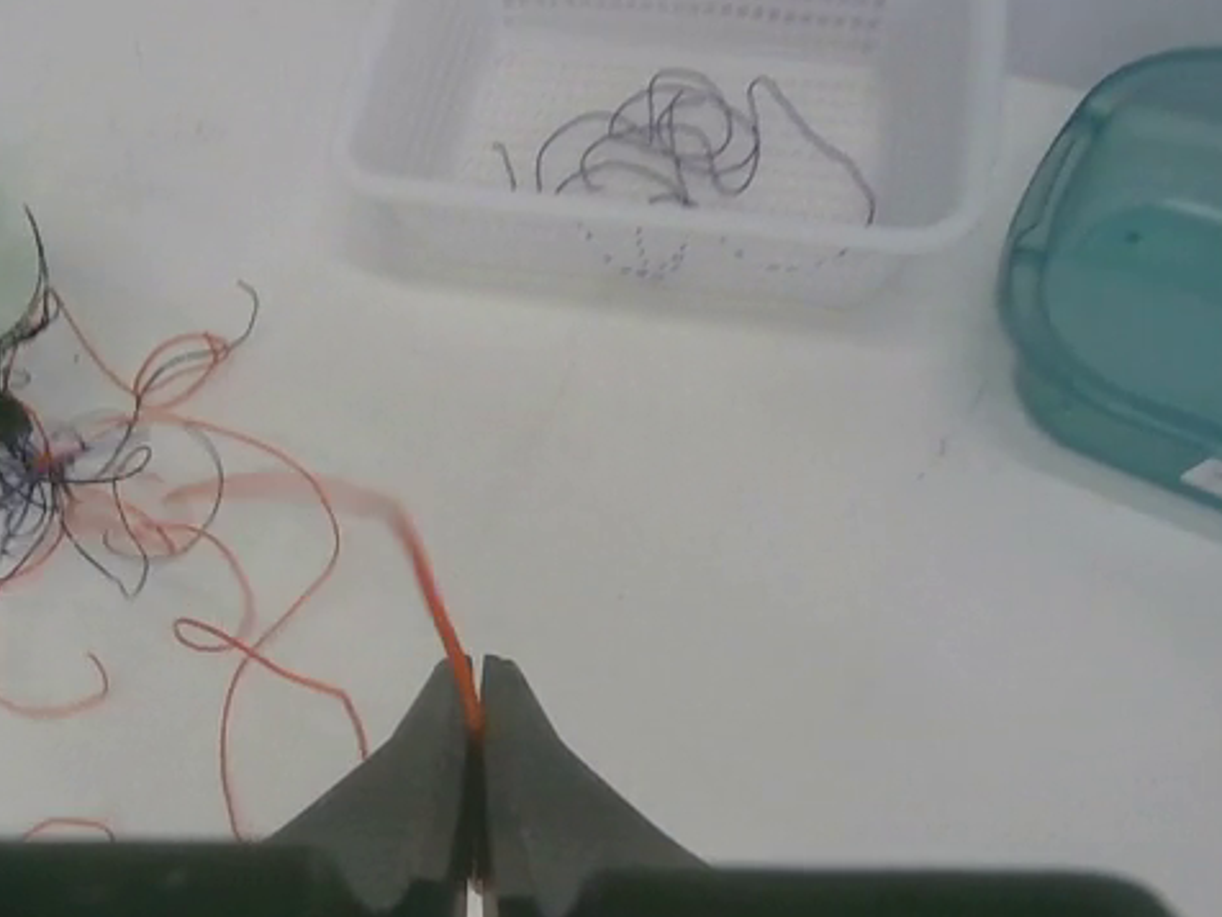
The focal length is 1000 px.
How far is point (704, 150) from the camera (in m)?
0.656
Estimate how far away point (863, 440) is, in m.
0.570
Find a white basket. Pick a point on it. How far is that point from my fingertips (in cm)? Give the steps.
Where the fingertips would meet: at (468, 687), depth ≈ 14.9 cm
White basket: at (501, 39), depth ≈ 70.5 cm
Forward = object depth - fingertip depth = 70.5 - 14.9 = 55.6 cm
Right of the fingertips ≈ 1.8 cm
Down from the fingertips ≈ -39.2 cm
Distance = √(forward² + right² + down²) = √(55.6² + 1.8² + (-39.2)²) = 68.1 cm
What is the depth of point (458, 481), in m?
0.585
